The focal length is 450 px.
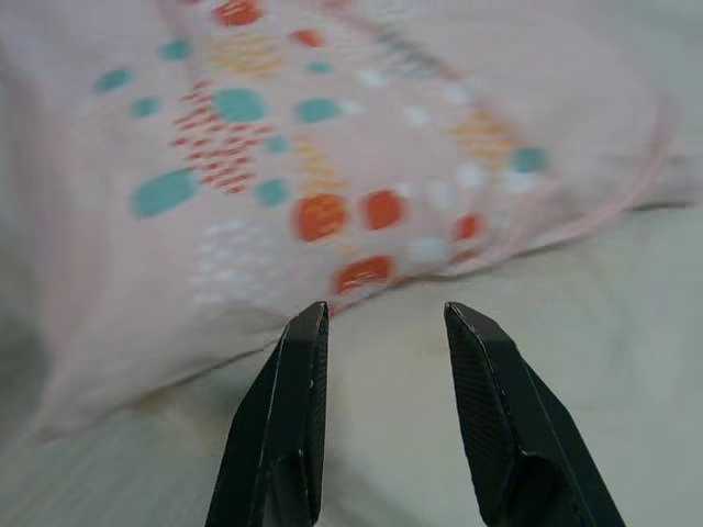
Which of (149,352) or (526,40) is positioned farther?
(526,40)

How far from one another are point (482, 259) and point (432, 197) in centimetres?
7.0

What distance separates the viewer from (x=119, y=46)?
0.301 metres

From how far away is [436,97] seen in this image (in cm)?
31.8

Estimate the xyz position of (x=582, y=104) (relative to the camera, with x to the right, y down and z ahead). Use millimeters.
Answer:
(193, -126, 370)

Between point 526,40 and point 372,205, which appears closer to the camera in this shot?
point 372,205

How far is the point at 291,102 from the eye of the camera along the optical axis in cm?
28.0

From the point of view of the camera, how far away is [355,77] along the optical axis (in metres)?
0.302

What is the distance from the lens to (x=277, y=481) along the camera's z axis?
6.8cm

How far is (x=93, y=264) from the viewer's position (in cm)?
25.0

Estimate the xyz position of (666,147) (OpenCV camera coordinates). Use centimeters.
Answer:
(27.7, -9.6, 39.1)

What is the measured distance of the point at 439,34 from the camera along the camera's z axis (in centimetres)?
34.8

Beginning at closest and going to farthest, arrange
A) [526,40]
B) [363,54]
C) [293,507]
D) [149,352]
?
[293,507] < [149,352] < [363,54] < [526,40]

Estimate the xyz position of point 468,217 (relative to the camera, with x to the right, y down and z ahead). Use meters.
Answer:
(0.081, -0.027, 0.306)

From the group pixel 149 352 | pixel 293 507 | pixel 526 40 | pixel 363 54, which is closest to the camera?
pixel 293 507

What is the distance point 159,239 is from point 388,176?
14.1 cm

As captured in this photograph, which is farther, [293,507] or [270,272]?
[270,272]

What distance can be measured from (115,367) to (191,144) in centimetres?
13.5

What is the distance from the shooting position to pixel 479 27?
366mm

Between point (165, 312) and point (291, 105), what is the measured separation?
0.476ft

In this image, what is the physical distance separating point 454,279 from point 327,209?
0.160 meters

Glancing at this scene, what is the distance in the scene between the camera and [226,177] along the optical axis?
25.9 cm

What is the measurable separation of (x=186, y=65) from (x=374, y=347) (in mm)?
238
